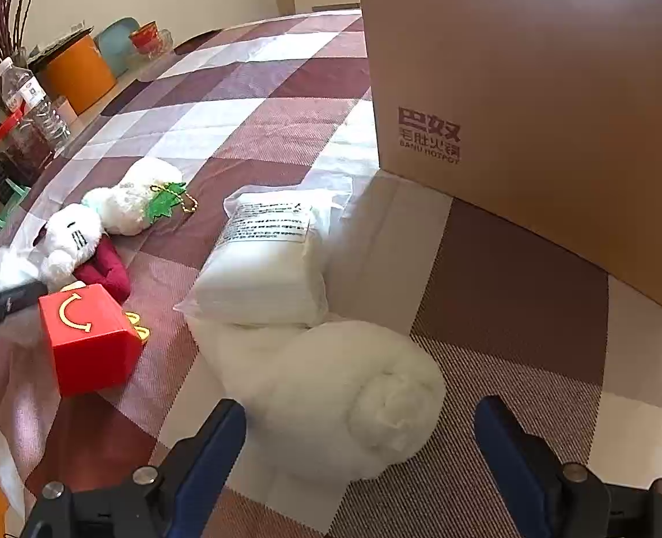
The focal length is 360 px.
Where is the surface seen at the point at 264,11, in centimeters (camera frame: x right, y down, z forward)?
(-27.6, -99.3, 108.2)

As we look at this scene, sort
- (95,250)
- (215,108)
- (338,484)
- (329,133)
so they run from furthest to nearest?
(215,108), (329,133), (95,250), (338,484)

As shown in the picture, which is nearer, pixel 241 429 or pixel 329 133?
pixel 241 429

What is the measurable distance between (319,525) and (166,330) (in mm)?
141

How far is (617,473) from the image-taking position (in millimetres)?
102

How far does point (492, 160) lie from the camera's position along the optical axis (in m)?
0.169

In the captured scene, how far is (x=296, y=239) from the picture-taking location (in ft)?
0.535

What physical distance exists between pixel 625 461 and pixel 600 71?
6.78 inches

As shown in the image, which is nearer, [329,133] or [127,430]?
[127,430]

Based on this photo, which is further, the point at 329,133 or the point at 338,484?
the point at 329,133

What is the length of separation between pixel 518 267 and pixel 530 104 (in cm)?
8.9

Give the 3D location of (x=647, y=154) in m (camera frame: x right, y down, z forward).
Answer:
(0.130, -0.054, 0.098)

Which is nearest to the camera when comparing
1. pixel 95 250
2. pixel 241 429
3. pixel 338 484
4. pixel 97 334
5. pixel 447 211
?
pixel 241 429

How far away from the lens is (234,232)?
6.77 inches

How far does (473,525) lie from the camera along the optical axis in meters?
0.110

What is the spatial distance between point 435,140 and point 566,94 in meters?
0.084

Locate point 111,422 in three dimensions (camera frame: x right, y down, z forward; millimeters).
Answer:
(-137, 88, 171)

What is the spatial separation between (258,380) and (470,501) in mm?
103

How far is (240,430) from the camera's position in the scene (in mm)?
111

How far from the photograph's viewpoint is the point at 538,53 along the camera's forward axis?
0.106 metres

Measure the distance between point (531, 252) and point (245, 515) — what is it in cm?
20.3

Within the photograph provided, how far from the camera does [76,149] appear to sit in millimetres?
427

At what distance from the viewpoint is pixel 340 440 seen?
11.5cm
